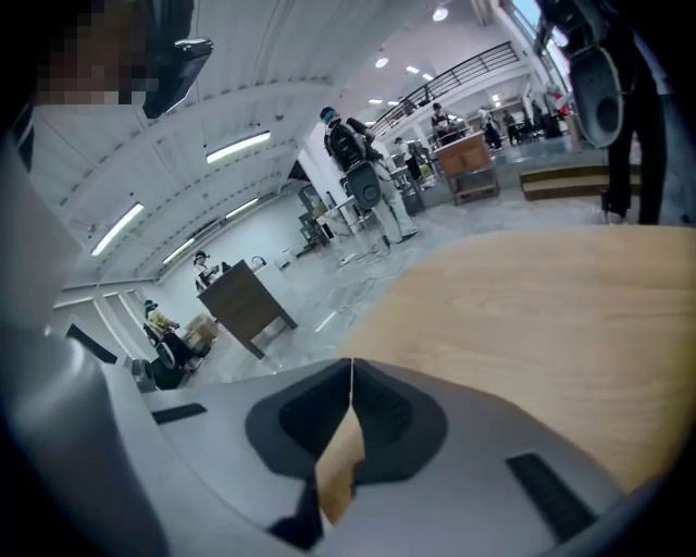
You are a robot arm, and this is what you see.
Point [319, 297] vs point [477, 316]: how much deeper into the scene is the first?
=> 5.1 feet.
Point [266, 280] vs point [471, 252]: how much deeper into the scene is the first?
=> 7.8 feet.
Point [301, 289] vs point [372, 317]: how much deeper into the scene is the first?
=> 6.6 feet.
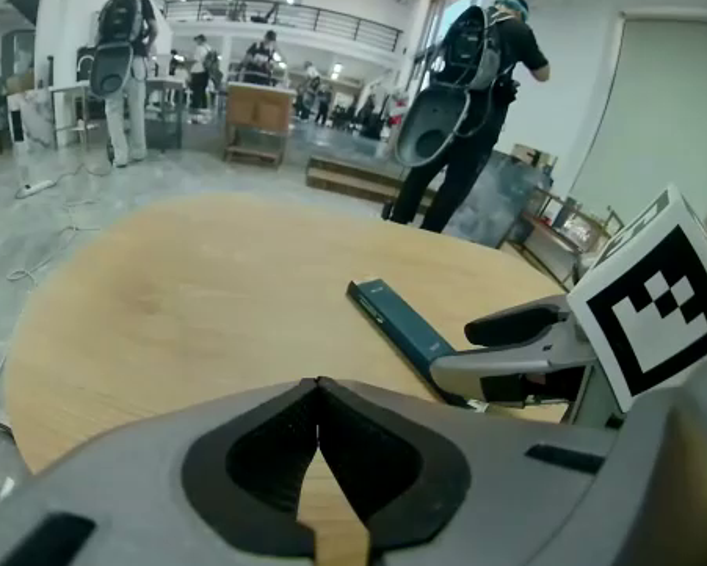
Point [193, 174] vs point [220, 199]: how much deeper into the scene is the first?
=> 3.7 feet.
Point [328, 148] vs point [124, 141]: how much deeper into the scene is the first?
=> 3.7 feet.
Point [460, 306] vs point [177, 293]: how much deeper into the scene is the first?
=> 0.5 feet.
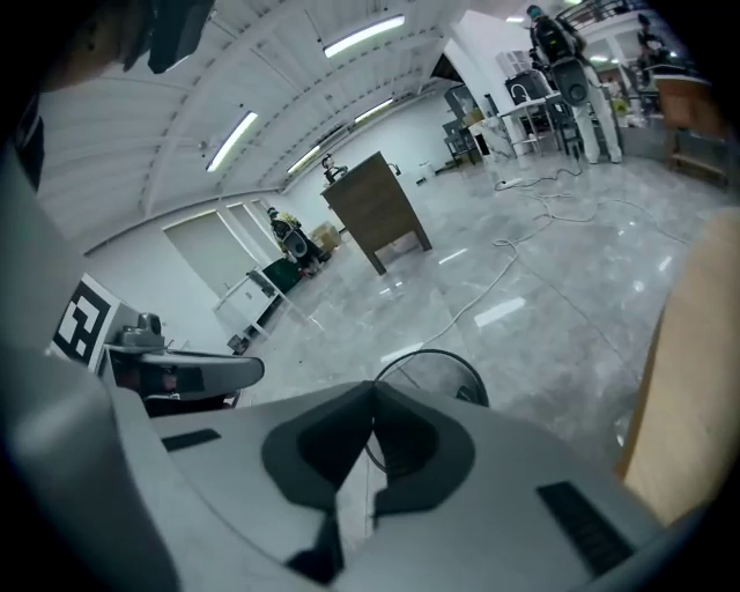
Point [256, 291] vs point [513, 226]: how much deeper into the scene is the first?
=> 6.4 feet.
